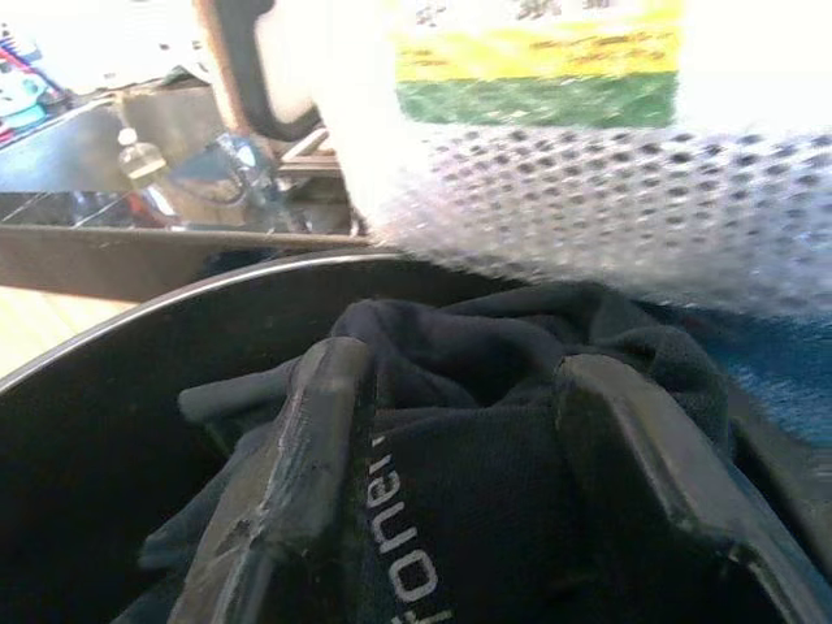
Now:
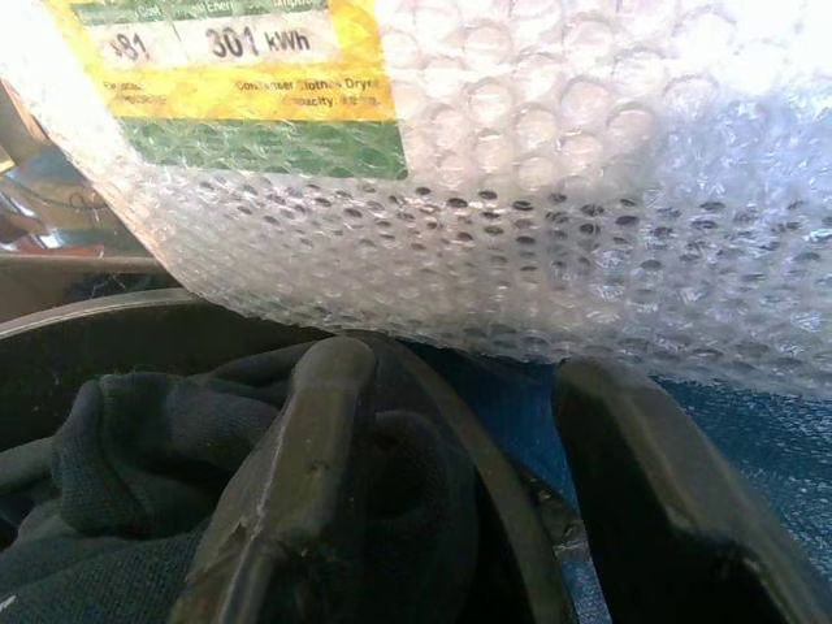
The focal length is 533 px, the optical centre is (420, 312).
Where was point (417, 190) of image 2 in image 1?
[678, 137]
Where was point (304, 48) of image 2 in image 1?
[608, 6]
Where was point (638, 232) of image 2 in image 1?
out of view
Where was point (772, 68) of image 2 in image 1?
out of view
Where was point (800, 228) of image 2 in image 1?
out of view
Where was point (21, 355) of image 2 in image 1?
[262, 294]
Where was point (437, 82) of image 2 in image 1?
[735, 30]
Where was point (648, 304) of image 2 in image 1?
out of view
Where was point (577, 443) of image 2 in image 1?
on the gripper
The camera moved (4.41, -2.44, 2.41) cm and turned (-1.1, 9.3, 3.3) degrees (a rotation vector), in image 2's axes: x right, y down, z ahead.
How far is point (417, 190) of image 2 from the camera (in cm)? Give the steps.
Match in image 1: (678, 137)
Lens distortion: small
Corrected for the turn = (678, 137) rotated by (1.1, -9.3, -3.3) degrees = (570, 125)
Disparity in x = 570 - 417 = 153 px
Pixels from centre = 570 - 420 = 150 px
Depth = (focal length * move right - pixels from centre * move ahead) / disparity = (533 * 4.41 - 150 * 2.41) / 153 = (2350.53 - 361.5) / 153 = 1989.03 / 153 = 13.0 cm
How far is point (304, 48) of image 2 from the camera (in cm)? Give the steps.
Match in image 1: (608, 6)
Lens distortion: small
Corrected for the turn = (608, 6) rotated by (1.1, -9.3, -3.3) degrees = (499, -3)
Disparity in x = 499 - 304 = 195 px
Pixels from centre = 499 - 420 = 79 px
Depth = (focal length * move right - pixels from centre * move ahead) / disparity = (533 * 4.41 - 79 * 2.41) / 195 = (2350.53 - 190.39) / 195 = 2160.14 / 195 = 11.1 cm
